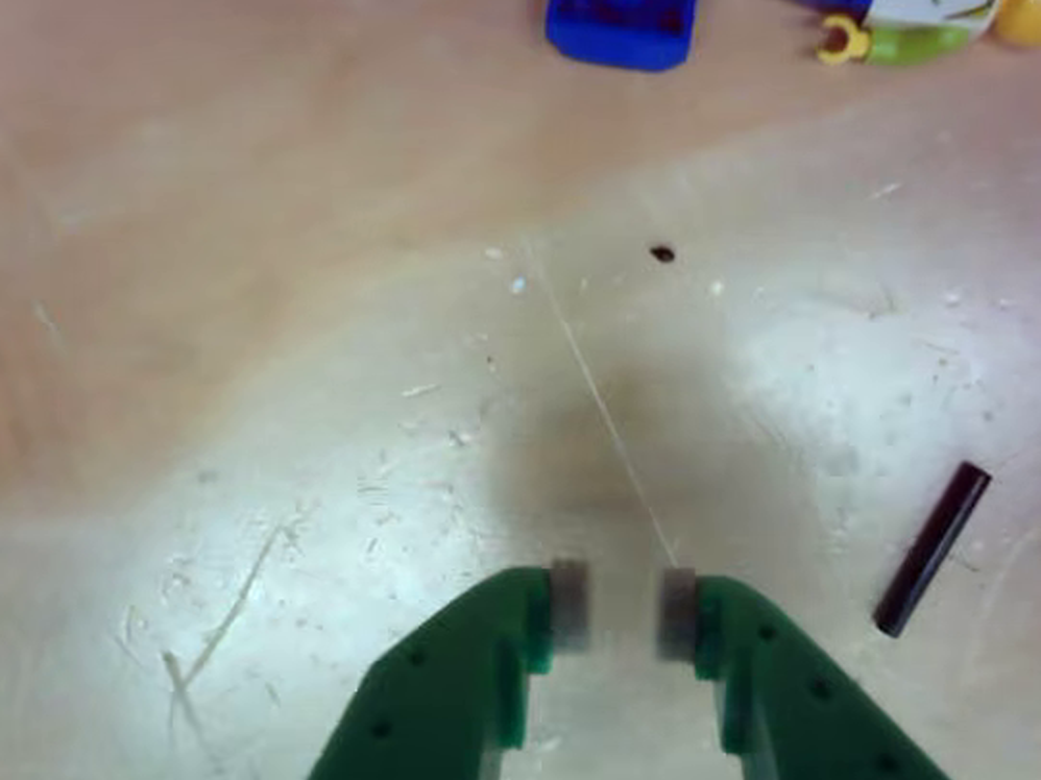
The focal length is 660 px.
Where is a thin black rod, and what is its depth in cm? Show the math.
Location: (930, 548)
Edges: (883, 630), (978, 468)
Size in the image = √((978 - 883)² + (630 - 468)²) = 188 px
Actual size ≈ 4.0 cm
Depth = focal length × actual size / size in the image = 660 × 4.0 / 188 = 14.0 cm
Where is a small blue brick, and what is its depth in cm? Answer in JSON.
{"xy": [625, 0], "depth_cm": 12.5}
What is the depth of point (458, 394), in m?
0.141
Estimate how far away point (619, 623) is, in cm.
14.6
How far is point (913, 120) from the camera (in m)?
0.131
